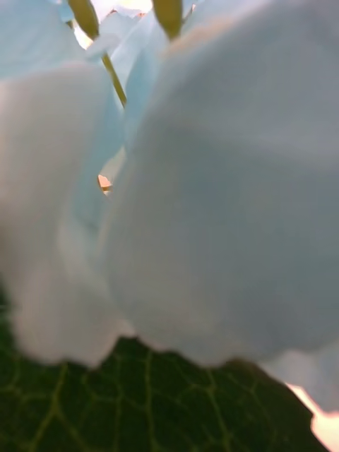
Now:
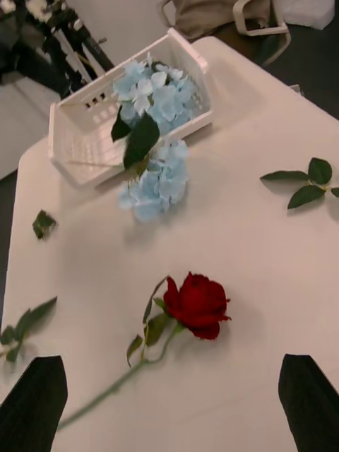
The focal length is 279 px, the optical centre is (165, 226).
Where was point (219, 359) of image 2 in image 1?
out of view
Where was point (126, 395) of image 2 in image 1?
out of view
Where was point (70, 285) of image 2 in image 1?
out of view
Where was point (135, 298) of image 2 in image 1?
out of view
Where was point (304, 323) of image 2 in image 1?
out of view
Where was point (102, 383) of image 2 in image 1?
out of view
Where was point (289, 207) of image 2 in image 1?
out of view
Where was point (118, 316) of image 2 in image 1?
out of view
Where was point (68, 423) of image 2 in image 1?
out of view
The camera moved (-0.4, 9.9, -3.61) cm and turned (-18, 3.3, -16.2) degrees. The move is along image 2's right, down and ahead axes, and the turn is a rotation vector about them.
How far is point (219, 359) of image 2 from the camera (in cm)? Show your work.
In image 1: out of view, so can't triangulate
Depth ≈ 34.8 cm
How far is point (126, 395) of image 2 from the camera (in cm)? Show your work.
In image 1: out of view, so can't triangulate
Depth ≈ 37.2 cm
